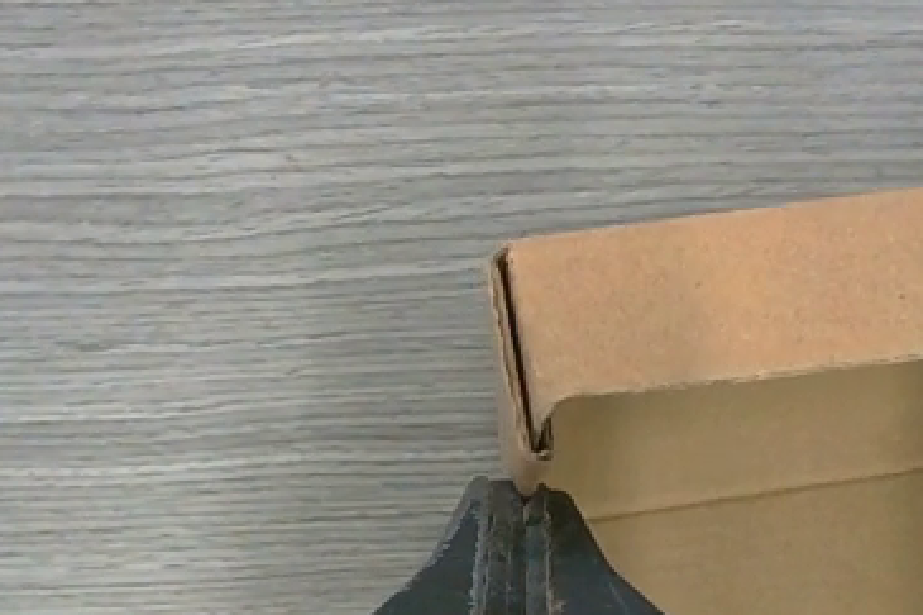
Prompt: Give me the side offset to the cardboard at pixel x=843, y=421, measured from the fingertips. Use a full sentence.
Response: The side-to-side move that centers the gripper on the cardboard at pixel x=843, y=421 is 0.063 m to the right.

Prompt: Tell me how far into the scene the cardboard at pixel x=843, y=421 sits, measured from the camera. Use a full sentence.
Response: In this image, the depth of the cardboard at pixel x=843, y=421 is roughly 0.197 m.

